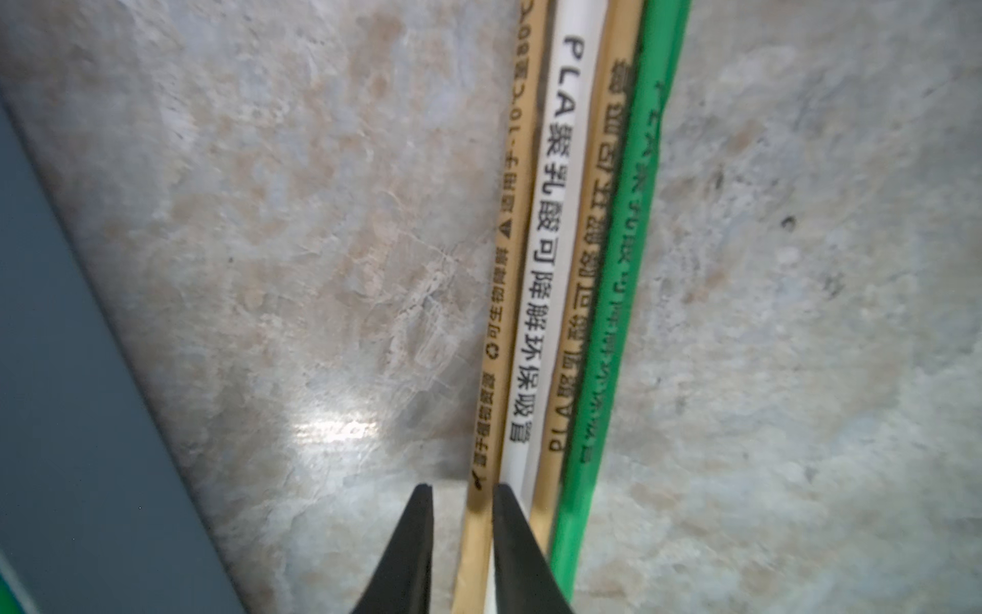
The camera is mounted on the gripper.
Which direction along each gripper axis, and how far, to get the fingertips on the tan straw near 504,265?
Right: 0.006 m; up: 0.059 m; forward: 0.017 m.

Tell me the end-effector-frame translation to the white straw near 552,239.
Right: 0.017 m; up: 0.065 m; forward: 0.017 m.

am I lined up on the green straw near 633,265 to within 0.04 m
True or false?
False.

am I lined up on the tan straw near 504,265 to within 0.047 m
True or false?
False.

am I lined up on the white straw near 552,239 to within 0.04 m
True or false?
False.

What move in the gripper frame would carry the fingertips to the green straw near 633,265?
Right: 0.039 m; up: 0.058 m; forward: 0.020 m.

